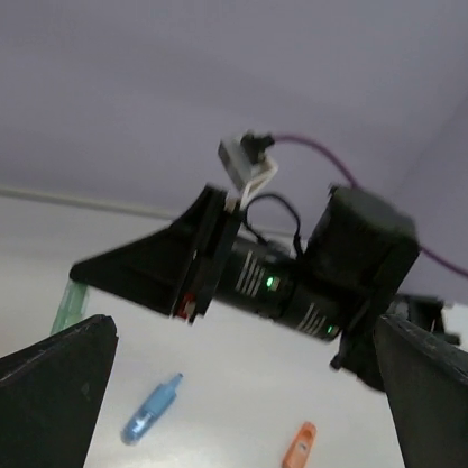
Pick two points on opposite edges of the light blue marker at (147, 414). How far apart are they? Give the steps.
Physical span: about 11.2 cm
Opposite edges: (125, 442), (181, 373)
Apparent span = sqrt((181 - 125)^2 + (442 - 373)^2) = 89 px
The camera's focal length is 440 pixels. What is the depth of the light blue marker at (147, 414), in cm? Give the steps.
Distance from the camera = focal length * physical span / apparent span = 440 * 11.2 / 89 = 55.4 cm
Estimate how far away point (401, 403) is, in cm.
12.7
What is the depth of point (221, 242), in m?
0.31
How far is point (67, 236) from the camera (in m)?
0.67
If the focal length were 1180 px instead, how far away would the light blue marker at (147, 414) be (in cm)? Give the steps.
Distance from the camera = focal length * physical span / apparent span = 1180 * 11.2 / 89 = 148.5 cm
